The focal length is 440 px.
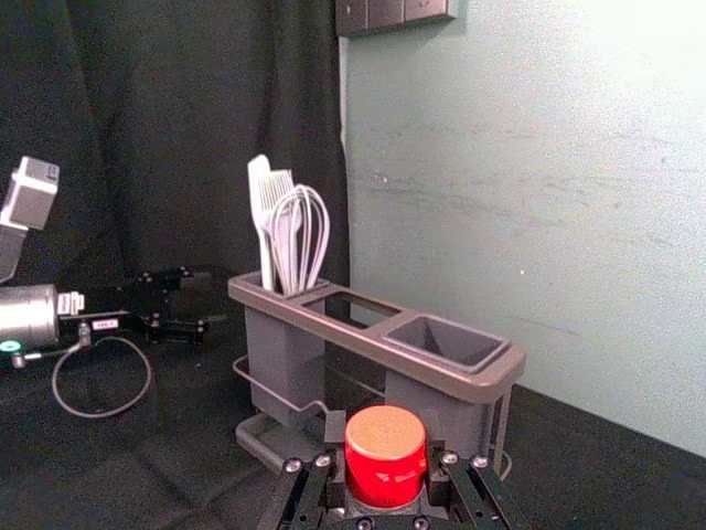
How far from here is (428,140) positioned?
843 millimetres

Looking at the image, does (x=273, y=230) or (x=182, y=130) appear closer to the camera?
(x=273, y=230)

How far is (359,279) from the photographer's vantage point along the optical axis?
1.052 metres

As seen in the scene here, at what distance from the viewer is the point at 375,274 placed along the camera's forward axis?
101.1 centimetres

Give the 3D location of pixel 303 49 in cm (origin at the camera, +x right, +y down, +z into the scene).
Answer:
(-9.9, -44.6, 88.9)

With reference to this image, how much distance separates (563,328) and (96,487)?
2.288 feet

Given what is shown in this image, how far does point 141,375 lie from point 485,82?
27.29 inches

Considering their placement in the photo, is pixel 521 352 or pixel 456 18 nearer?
pixel 521 352

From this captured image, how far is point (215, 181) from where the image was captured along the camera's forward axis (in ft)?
2.915

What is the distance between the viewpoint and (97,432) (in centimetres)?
41.9

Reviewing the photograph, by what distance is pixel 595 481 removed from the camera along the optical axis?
367mm

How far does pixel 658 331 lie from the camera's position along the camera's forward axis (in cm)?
64.7

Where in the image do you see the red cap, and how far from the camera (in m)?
(386,456), 0.124 m

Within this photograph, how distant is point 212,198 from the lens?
2.935 feet

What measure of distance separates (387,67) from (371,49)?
0.192ft

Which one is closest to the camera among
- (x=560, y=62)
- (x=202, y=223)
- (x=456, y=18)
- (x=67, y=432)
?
(x=67, y=432)

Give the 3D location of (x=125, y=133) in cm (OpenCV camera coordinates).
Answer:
(-40.8, -23.9, 77.6)

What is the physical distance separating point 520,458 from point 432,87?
65.8 centimetres
